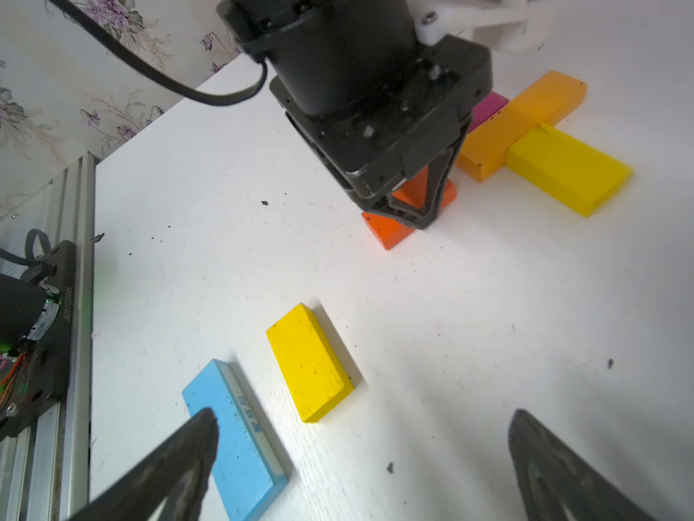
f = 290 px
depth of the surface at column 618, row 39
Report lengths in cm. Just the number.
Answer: 21.3
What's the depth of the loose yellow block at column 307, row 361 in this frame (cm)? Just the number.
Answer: 17.3
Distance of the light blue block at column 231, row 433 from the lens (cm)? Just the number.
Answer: 17.1
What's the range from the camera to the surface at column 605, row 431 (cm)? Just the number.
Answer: 12.3
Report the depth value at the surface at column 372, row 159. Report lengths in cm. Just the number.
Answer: 10.4
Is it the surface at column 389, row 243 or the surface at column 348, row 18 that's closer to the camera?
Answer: surface at column 348, row 18
